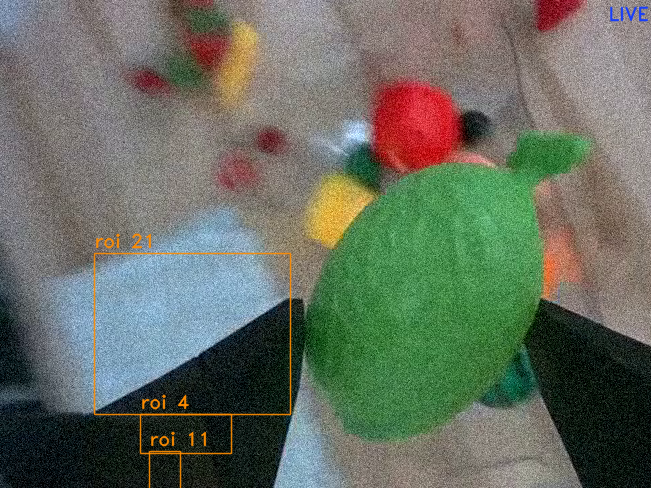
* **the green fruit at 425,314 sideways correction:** Left 0.3 cm
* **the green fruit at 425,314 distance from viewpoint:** 8.4 cm
